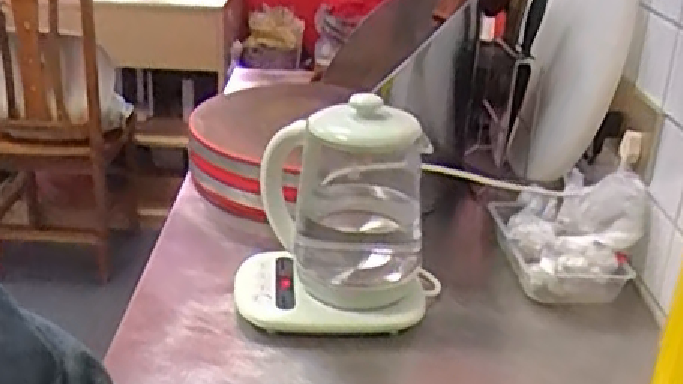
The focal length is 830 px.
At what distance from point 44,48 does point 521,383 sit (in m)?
1.950

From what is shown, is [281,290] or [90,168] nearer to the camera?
[281,290]

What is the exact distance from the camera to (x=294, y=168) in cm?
105.2

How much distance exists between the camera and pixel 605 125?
1172mm

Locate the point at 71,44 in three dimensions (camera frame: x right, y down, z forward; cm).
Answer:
(-77.7, -42.5, 237.9)

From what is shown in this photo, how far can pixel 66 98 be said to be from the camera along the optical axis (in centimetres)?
247.7

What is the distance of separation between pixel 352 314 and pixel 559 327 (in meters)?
0.271

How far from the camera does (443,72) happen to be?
1250 mm

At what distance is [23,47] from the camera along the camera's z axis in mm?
2401

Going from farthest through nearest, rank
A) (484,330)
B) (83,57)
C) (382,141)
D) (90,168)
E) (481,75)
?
(90,168)
(83,57)
(481,75)
(484,330)
(382,141)

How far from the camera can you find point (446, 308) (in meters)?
1.070

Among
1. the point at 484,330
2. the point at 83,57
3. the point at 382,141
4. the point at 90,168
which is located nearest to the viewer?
the point at 382,141

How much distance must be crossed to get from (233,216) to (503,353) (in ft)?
1.566

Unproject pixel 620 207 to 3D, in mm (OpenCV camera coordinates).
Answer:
(363, 20, 1095)

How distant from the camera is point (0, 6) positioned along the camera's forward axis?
94.45 inches

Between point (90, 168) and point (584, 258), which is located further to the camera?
point (90, 168)

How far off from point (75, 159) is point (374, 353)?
6.438 ft

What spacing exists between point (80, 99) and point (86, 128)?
0.096 meters

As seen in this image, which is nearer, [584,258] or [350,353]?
[350,353]

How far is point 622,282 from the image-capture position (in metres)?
1.036

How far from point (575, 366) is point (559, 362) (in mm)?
19

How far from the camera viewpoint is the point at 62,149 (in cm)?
257.6

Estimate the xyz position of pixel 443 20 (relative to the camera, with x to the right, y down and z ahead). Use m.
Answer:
(0.150, -0.253, 1.229)
